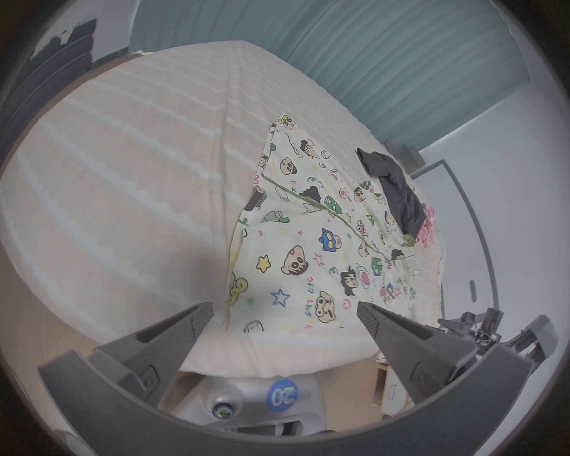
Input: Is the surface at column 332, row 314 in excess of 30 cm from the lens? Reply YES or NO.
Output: NO.
